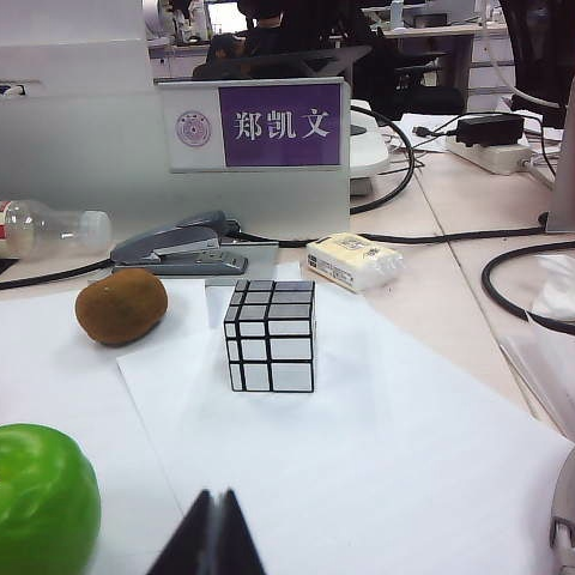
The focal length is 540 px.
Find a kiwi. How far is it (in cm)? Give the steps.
Pixel: (120, 308)
Edges: (82, 327), (163, 287)
Apparent size = √((163 − 82)² + (327 − 287)²) = 90 px
Real size ≈ 7.0 cm
Depth = focal length × real size / apparent size = 540 × 7.0 / 90 = 42.0 cm
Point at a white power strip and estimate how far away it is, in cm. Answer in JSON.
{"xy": [503, 161], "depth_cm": 76.8}
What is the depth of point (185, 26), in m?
3.827
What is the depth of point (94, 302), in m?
0.423
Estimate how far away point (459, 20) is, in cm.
357.5
